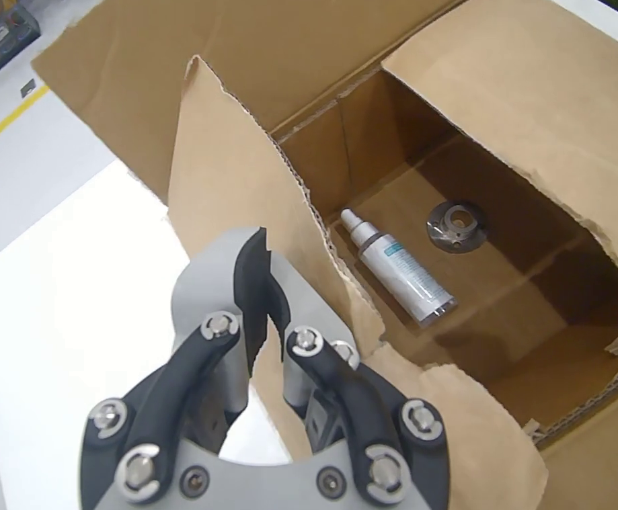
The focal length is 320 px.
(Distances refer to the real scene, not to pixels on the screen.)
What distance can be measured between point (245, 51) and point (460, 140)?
273 millimetres

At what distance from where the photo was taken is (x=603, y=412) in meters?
0.15

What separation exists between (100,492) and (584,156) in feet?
0.80

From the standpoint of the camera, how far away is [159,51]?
0.18 m

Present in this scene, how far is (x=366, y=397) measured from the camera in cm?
7.5

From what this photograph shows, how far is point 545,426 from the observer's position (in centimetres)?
15.6

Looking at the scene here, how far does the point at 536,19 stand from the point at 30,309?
653mm

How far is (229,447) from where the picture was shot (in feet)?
1.06

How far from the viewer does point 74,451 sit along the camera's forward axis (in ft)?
1.14

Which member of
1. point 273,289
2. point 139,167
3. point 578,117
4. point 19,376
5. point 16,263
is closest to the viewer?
point 273,289

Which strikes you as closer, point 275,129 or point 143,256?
point 275,129

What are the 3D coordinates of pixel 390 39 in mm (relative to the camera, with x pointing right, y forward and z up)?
(59, 235, 155)

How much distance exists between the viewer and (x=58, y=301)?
0.42 m

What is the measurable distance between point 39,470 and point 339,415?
0.50 m

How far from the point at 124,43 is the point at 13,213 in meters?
1.80

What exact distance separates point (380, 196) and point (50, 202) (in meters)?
1.61

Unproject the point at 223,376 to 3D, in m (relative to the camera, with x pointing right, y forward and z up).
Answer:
(-0.023, 0.084, -0.033)

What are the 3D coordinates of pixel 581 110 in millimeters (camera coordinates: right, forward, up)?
(150, 185, 79)

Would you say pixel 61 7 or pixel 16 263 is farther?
pixel 61 7

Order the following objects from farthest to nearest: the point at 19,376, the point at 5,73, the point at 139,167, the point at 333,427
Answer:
the point at 5,73
the point at 19,376
the point at 139,167
the point at 333,427

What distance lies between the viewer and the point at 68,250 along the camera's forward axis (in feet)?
1.46

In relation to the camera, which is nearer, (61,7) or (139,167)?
(139,167)

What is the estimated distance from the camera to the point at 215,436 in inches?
3.30
